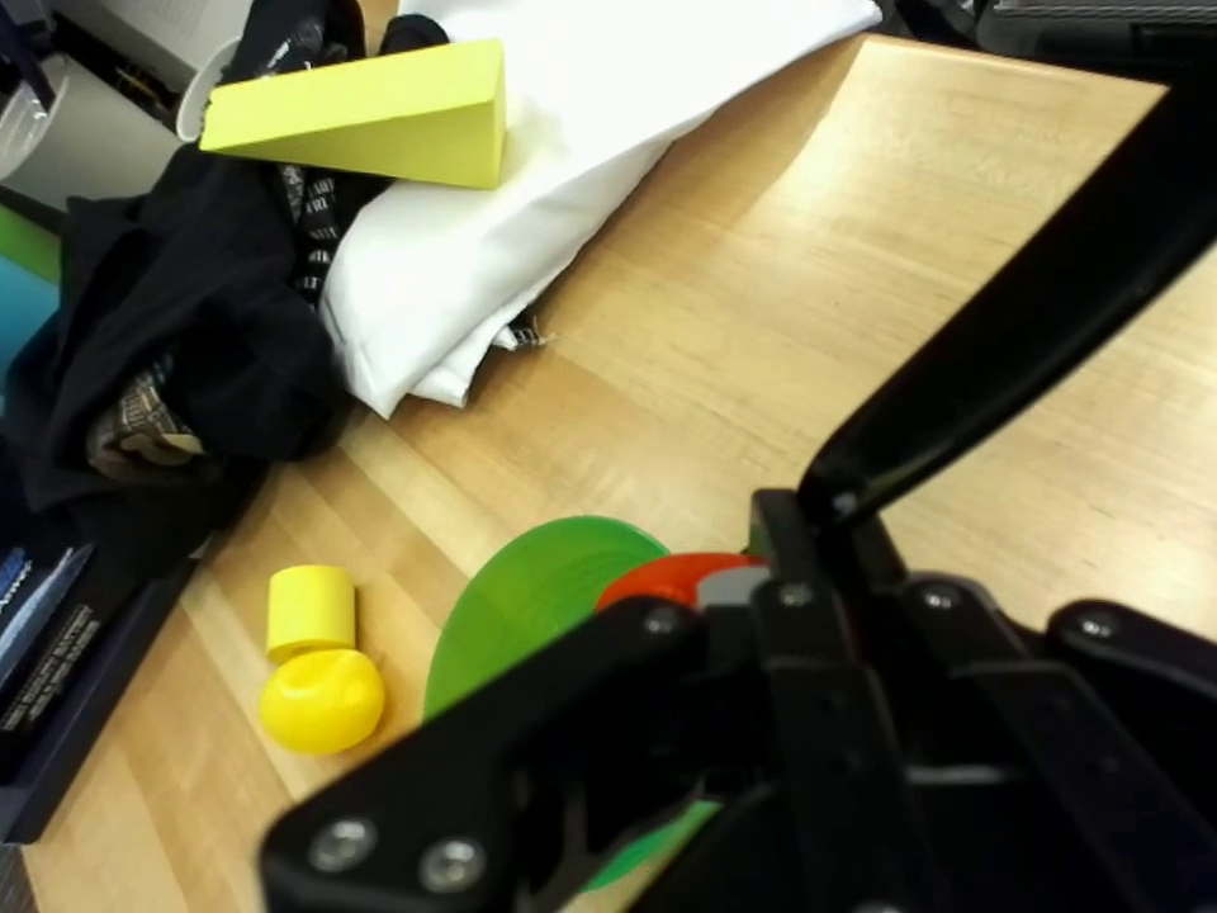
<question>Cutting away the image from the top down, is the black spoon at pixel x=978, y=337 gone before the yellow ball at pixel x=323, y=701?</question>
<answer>Yes.</answer>
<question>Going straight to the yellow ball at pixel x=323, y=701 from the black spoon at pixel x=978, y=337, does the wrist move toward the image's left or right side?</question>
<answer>Left.</answer>
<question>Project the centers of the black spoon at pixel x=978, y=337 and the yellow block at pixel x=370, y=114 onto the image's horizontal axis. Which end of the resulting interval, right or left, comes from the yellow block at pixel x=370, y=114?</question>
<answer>Left.</answer>
